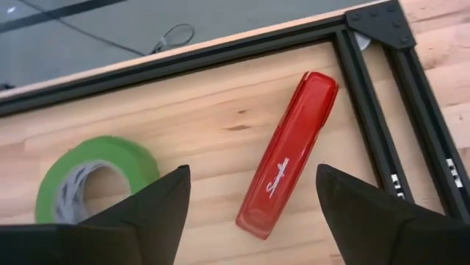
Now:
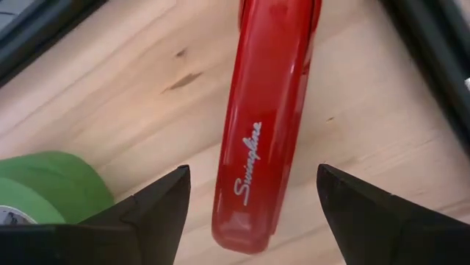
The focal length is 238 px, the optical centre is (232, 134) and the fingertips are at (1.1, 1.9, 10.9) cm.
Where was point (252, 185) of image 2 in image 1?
[276, 188]
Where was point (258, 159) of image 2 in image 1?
[282, 176]
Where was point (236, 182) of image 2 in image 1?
[269, 184]
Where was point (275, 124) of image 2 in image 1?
[296, 162]
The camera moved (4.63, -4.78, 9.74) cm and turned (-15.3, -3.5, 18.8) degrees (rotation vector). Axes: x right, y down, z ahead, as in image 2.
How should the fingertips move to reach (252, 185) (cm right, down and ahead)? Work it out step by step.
Match in image 1: (276, 188)
Lens distortion: small
Without the rotation = (276, 188) rotated by (15.3, 3.5, -18.8) degrees = (295, 106)
Parallax in y = 106 - 185 = -79 px
Pixels from centre = 106 - 134 = -28 px
Depth = (focal length * move down - pixels from centre * move ahead) / parallax = (238 * (-4.78) - (-28) * 9.74) / (-79) = (-1137.64 - (-272.72)) / (-79) = -864.92 / (-79) = 10.9 cm
Right of the camera = (x - centre x) * depth / focal length = (252 - 232) * 10.9 / 238 = 0.9 cm
Down from the camera = (y - centre y) * depth / focal length = (185 - 134) * 10.9 / 238 = 2.3 cm
Offset = (right, down, depth) - fingertips = (0.9, 2.3, 10.9) - (1.1, 1.9, 10.9) = (-0.2, 0.4, 0.0) cm
Would the fingertips close on that exact spot? yes
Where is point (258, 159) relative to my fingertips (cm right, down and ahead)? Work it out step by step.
Match in image 1: (282, 176)
Lens distortion: small
Without the rotation = (282, 176) rotated by (15.3, 3.5, -18.8) degrees = (298, 92)
Parallax in y = 92 - 159 = -67 px
Pixels from centre = 92 - 134 = -42 px
Depth = (focal length * move down - pixels from centre * move ahead) / parallax = (238 * (-4.78) - (-42) * 9.74) / (-67) = (-1137.64 - (-409.08)) / (-67) = -728.56 / (-67) = 10.9 cm
Right of the camera = (x - centre x) * depth / focal length = (258 - 232) * 10.9 / 238 = 1.2 cm
Down from the camera = (y - centre y) * depth / focal length = (159 - 134) * 10.9 / 238 = 1.1 cm
Offset = (right, down, depth) - fingertips = (1.2, 1.1, 10.9) - (1.1, 1.9, 10.9) = (0.1, -0.8, 0.0) cm
Would the fingertips close on that exact spot? yes
